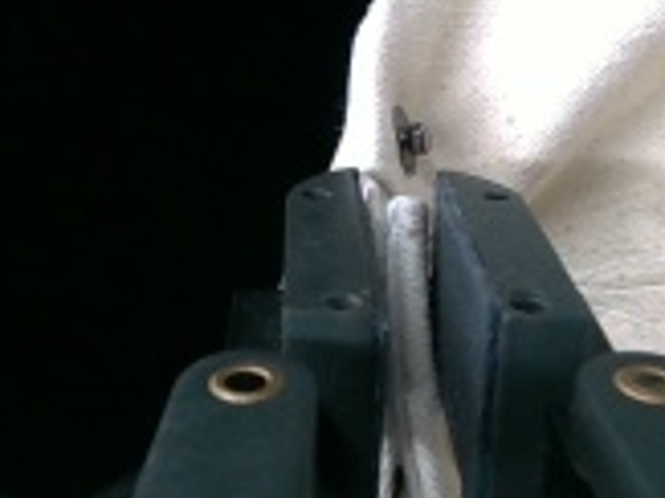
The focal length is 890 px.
[request] How far is point 18,402 from point 658,132? Measure in mm. Roughly is fine.
[reply] 1140 millimeters
[request] How much distance separates the camera from point 658,132? Measure in mm. Roughly is fine.
[reply] 167 millimeters
[request] whats closer to the camera point 197,446 or point 169,295
[reply] point 197,446
[request] What's the camera depth reading for point 177,344? Measure in mm. Roughly is fine.
[reply] 1305 millimeters
[request] Identify whichever of point 201,434 and point 18,402 lies farther from the camera.
[reply] point 18,402
